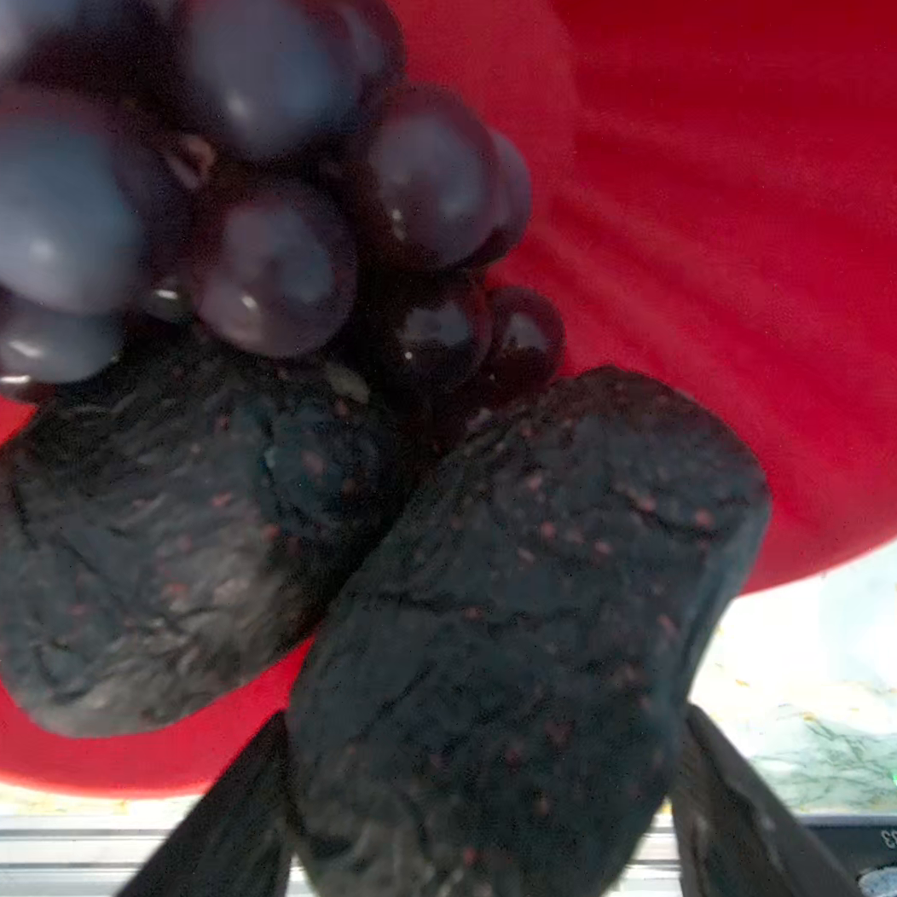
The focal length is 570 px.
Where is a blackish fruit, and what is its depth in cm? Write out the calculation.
Position in the image: (173, 517)
Opposite edges: (48, 402), (293, 646)
Size in pixels = sqrt((293 - 48)^2 + (646 - 402)^2) = 346 px
Real size ≈ 4.5 cm
Depth = focal length * real size / size in pixels = 570 * 4.5 / 346 = 7.4 cm
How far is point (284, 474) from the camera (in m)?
0.072
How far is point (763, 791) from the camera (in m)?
0.076
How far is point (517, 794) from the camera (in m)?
0.063
